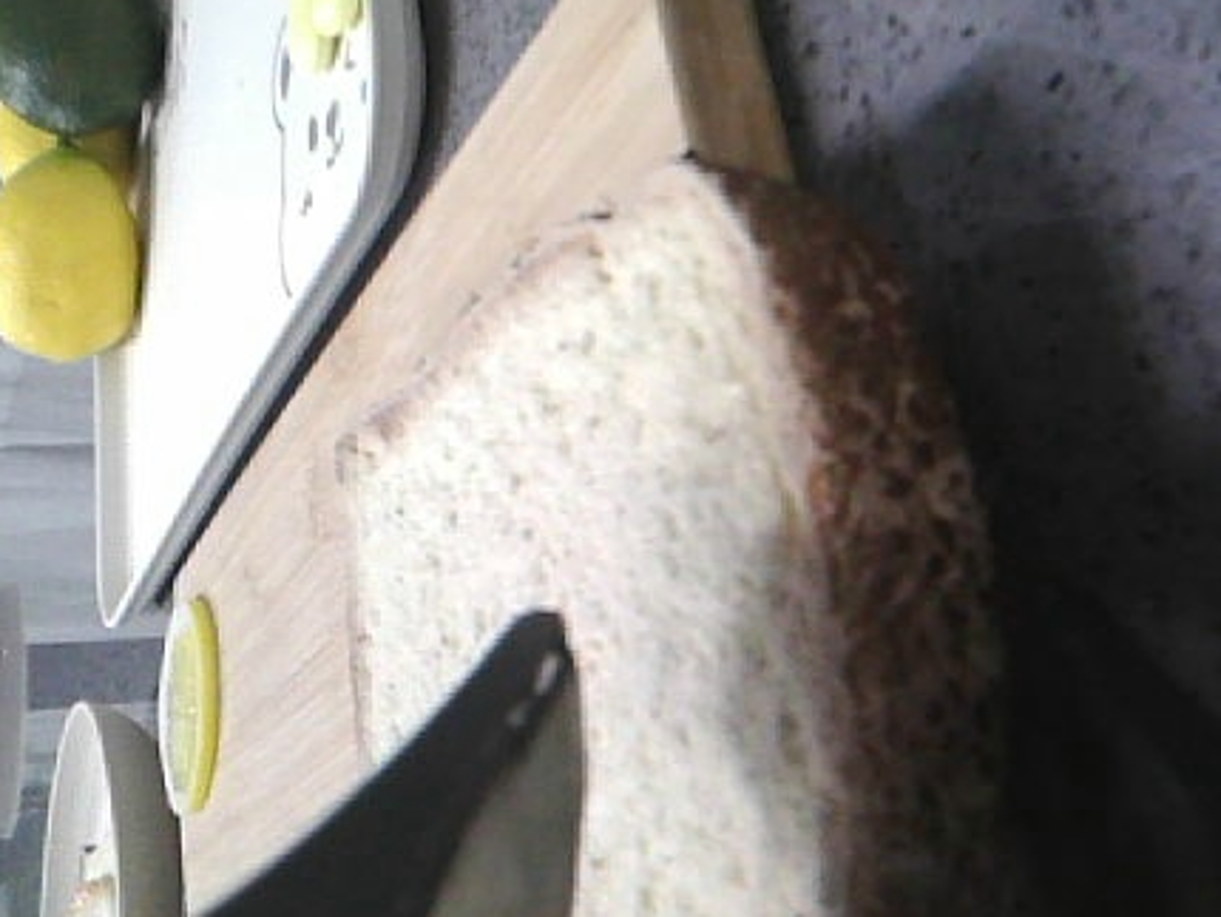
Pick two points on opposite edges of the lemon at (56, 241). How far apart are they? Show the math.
Real span ≈ 8.6 cm
Endpoints: (56, 149), (56, 359)
Span in pixels = 359 − 149 = 210 px
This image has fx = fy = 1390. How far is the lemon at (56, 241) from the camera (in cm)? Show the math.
Distance = focal length × real span ÷ span in pixels = 1390 × 8.6 ÷ 210 = 56.9 cm
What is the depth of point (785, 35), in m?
0.194
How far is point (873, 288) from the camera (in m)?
0.122
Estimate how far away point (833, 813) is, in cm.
11.0
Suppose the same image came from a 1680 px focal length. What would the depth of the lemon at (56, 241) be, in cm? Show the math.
Distance = focal length × real span ÷ span in pixels = 1680 × 8.6 ÷ 210 = 68.8 cm
